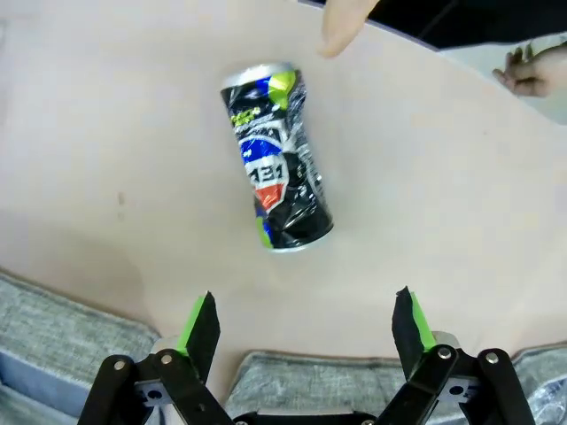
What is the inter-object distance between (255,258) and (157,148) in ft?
0.37

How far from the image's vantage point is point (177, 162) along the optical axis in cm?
22.2

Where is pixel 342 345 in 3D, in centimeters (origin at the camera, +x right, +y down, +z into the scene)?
(5.2, 12.2, 28.5)

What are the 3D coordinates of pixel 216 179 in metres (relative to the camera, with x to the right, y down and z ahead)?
(-0.051, -0.027, 0.229)

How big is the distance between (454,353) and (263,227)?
137 mm

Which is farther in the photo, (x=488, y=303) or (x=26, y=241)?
(x=488, y=303)

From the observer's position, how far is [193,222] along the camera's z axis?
0.24 m

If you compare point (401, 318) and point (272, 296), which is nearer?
point (401, 318)

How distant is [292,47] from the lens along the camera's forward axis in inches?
8.07

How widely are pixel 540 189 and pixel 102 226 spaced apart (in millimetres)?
416

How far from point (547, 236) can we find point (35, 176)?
515 millimetres

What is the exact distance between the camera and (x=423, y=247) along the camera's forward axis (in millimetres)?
263

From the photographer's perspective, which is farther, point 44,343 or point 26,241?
point 26,241

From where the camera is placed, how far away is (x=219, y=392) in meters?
0.29

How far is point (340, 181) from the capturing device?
23.8 cm

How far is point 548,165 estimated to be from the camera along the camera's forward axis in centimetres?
25.3

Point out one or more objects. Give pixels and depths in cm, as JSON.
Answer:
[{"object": "can", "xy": [276, 170], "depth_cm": 18.9}]

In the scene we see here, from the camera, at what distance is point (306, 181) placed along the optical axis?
0.19 m
